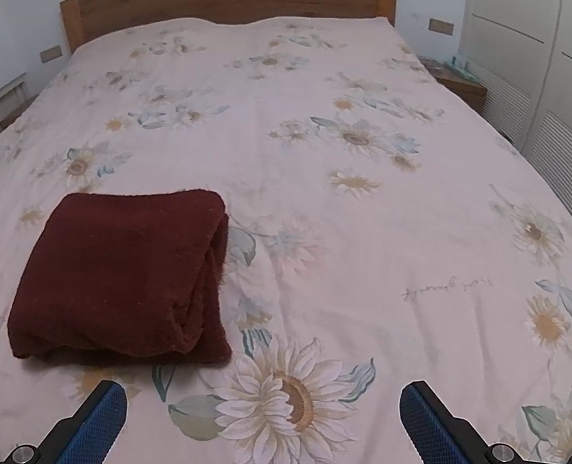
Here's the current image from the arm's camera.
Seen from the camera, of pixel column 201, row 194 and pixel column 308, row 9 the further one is pixel column 308, row 9.
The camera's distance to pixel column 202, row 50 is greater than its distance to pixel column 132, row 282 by 32 inches.
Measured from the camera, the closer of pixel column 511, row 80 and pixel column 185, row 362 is pixel column 185, row 362.
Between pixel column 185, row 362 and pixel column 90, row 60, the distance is 58 inches.
